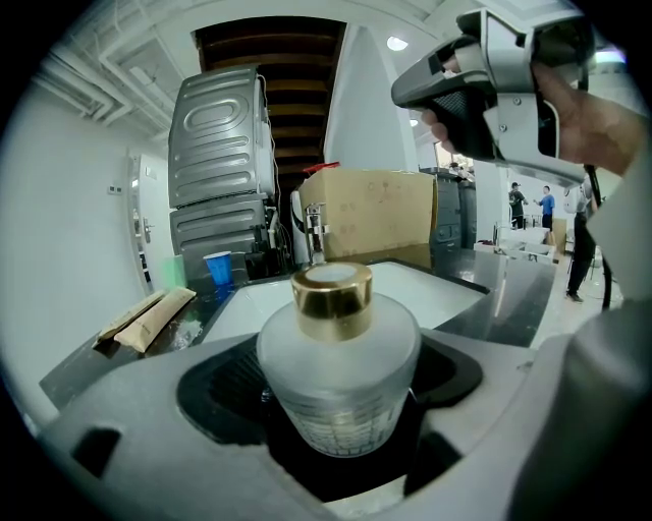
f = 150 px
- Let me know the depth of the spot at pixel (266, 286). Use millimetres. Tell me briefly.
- About 354 mm.
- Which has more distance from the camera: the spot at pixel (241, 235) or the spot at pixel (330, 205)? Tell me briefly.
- The spot at pixel (241, 235) lies farther out.
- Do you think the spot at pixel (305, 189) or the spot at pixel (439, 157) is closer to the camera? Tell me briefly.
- The spot at pixel (305, 189) is closest.
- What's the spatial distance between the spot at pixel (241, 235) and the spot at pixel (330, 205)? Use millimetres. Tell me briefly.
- That's roughly 453 mm.
